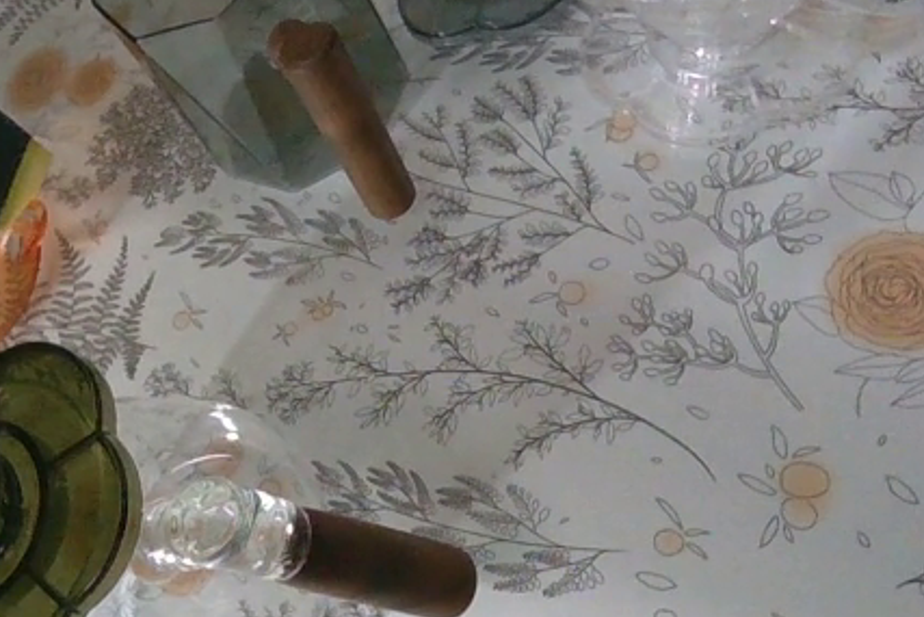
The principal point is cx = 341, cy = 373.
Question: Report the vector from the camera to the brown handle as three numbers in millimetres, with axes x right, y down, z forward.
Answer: (10, 49, 218)

